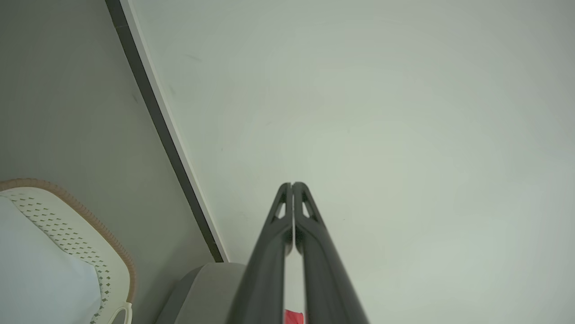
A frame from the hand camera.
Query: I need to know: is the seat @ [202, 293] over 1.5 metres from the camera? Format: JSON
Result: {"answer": false}
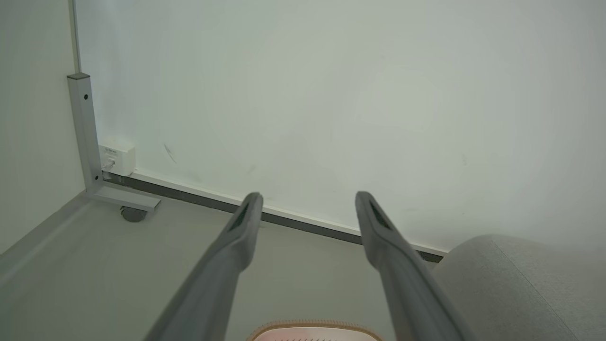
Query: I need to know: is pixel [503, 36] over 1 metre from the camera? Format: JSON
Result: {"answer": false}
